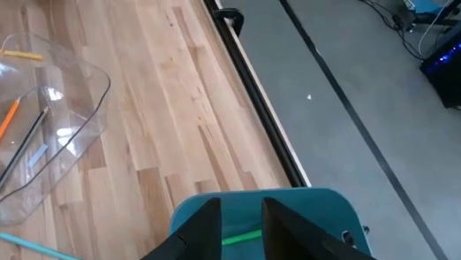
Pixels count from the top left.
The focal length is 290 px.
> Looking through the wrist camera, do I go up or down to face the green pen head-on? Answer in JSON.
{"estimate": "down"}
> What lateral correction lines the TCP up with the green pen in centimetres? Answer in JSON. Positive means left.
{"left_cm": -5.0}
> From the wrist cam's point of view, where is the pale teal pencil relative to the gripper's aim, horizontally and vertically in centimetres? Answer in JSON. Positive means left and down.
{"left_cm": 30.6, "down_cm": 17.8}
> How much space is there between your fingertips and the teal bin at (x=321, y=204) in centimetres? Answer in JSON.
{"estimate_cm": 37.8}
